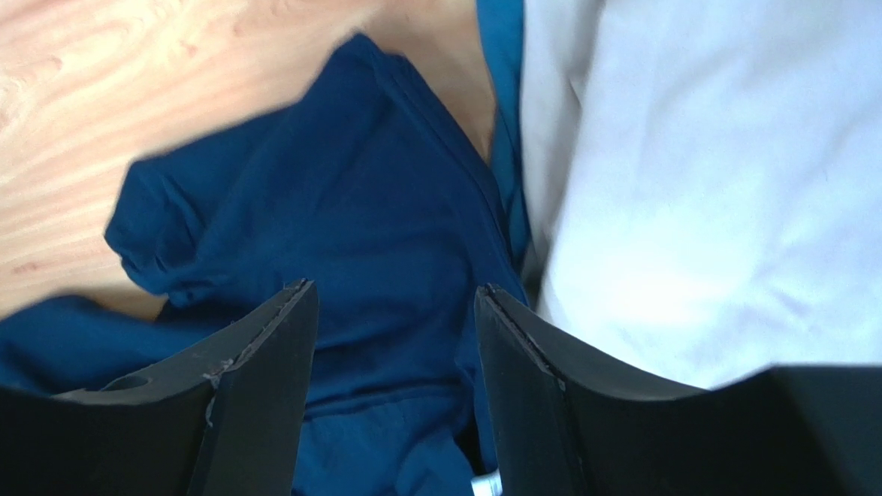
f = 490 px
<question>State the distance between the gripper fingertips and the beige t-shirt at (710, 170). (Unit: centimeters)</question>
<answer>13.5 centimeters</answer>
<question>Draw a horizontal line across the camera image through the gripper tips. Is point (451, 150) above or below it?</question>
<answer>above</answer>
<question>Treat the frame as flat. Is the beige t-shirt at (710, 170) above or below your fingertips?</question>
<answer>above</answer>
